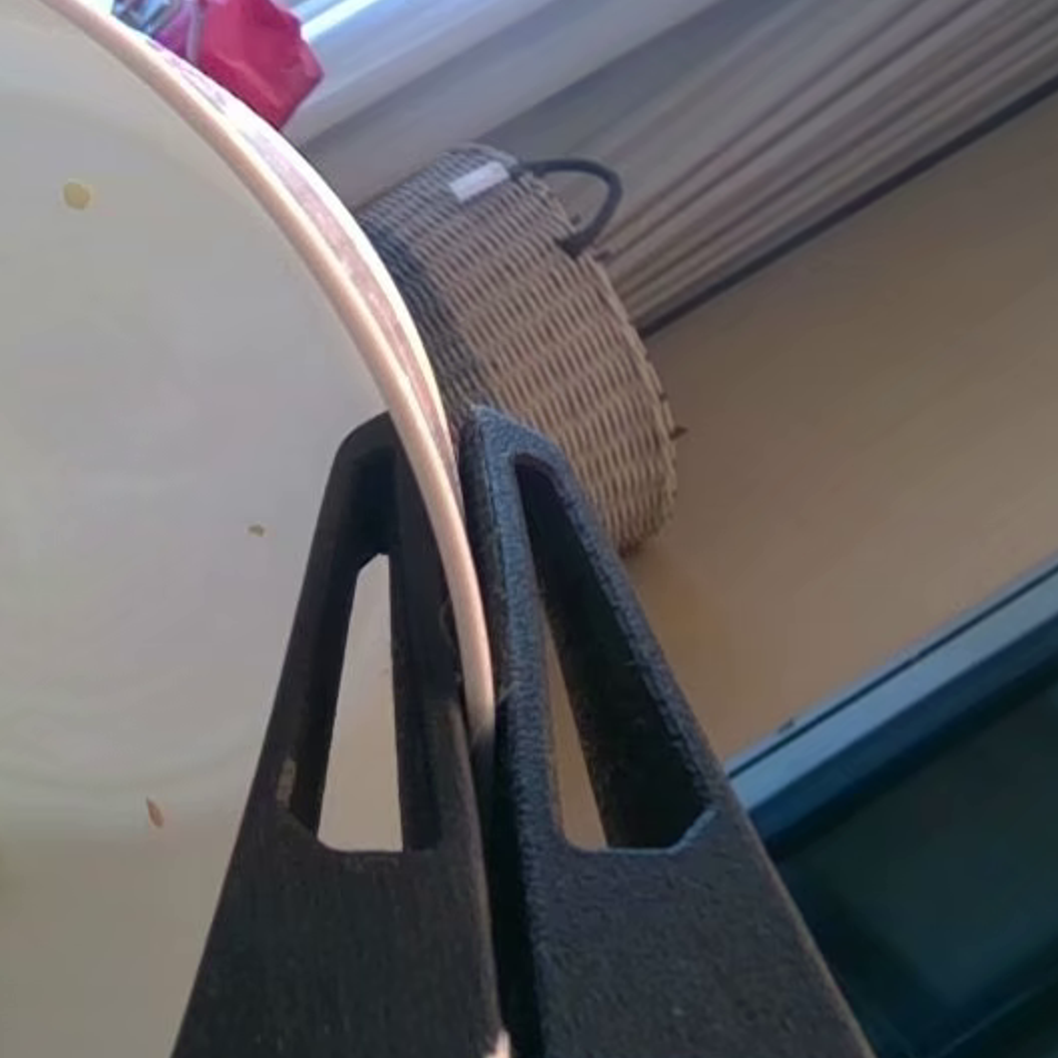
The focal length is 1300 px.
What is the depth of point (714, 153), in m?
1.479
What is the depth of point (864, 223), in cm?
153.5
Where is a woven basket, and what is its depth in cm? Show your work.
Location: (469, 225)
Edge pixels: (462, 146), (648, 536)
Span in pixels = √((648 − 462)² + (536 − 146)²) = 432 px
True span ≈ 39.7 cm
Distance from the camera = focal length × true span / span in pixels = 1300 × 39.7 / 432 = 119.5 cm
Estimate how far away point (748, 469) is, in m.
1.253
